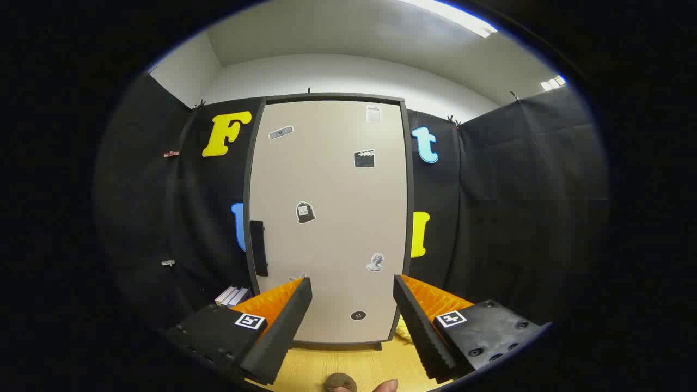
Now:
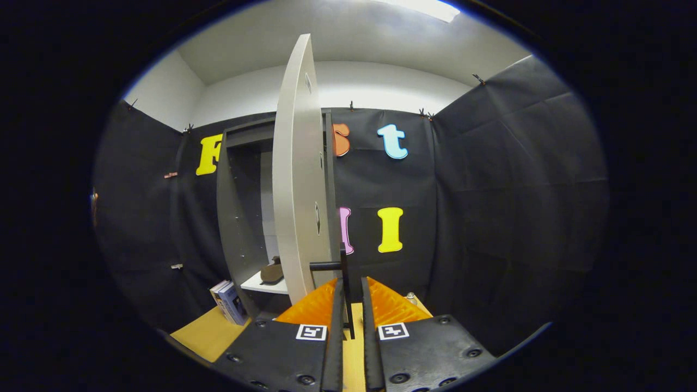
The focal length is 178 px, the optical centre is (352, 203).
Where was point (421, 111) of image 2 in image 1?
[450, 118]
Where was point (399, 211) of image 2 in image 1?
[427, 216]
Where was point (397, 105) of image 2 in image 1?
[425, 109]
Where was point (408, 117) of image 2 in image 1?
[438, 122]
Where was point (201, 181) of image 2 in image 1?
[208, 164]
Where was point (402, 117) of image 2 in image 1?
[432, 121]
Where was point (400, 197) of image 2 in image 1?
[425, 202]
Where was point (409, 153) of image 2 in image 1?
[439, 158]
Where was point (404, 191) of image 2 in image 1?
[429, 195]
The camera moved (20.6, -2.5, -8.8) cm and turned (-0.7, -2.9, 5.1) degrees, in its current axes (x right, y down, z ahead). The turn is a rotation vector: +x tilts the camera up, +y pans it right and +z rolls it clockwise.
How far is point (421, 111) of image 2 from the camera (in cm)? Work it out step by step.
In image 1: (450, 118)
Lens distortion: too large to triangulate
Depth by eye ≈ 116.0 cm
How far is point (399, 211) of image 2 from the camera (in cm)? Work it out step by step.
In image 1: (427, 216)
Lens distortion: small
Corrected for the turn = (427, 216) rotated by (0.7, 2.9, -5.1) degrees = (439, 207)
Shift in x = 439 − 399 = 40 px
Pixels from centre = 439 − 352 = 87 px
Depth = (focal length × move right − pixels from centre × move ahead) ÷ shift = (178 × 20.6 − 87 × (-8.8)) ÷ 40 = (3666.8 − (-765.6)) ÷ 40 = 4432.4 ÷ 40 = 110.8 cm
